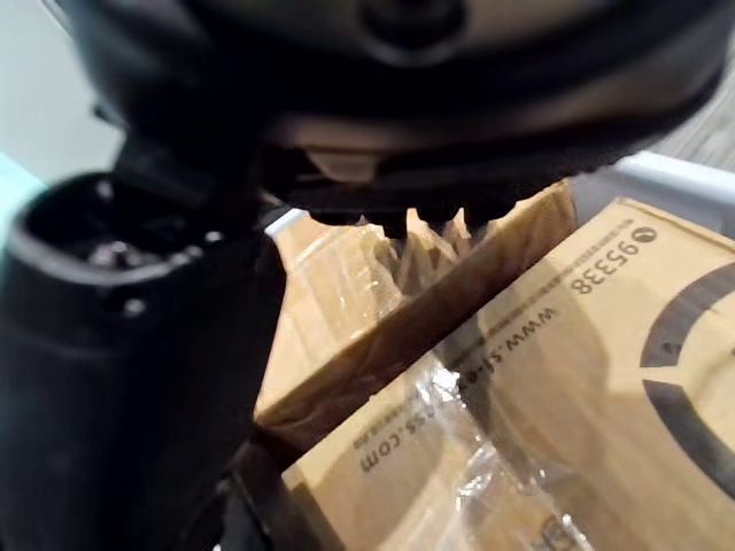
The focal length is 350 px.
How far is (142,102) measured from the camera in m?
0.046

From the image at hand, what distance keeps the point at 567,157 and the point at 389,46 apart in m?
0.036

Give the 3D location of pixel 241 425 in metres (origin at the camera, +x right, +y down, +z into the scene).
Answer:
(-0.023, 0.025, 0.061)

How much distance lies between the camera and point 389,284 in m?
0.188

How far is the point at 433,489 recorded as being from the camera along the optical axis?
0.433ft

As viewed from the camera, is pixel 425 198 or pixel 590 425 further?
pixel 590 425

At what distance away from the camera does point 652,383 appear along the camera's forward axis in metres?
0.126

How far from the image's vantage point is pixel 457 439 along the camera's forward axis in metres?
0.139

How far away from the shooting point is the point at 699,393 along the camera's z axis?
0.118 m

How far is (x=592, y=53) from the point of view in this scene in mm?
41

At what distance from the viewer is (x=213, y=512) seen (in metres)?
0.070

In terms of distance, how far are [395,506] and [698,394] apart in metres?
0.115

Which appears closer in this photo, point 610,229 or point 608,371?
point 608,371

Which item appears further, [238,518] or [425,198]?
[238,518]

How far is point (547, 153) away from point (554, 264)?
0.410 feet

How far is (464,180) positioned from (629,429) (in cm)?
11.5

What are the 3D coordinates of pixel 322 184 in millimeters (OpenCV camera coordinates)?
(-10, -18, 63)

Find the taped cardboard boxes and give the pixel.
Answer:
(550, 343)
